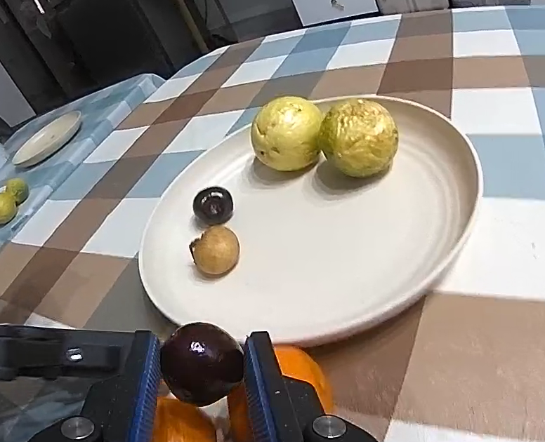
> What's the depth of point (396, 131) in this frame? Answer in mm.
roughly 240 mm
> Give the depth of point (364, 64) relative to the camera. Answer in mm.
roughly 401 mm
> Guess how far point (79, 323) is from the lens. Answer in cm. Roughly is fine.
roughly 26 cm
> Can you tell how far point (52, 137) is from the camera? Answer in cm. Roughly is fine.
roughly 88 cm
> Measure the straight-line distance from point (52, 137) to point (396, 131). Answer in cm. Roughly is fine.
roughly 87 cm
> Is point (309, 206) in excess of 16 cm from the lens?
yes
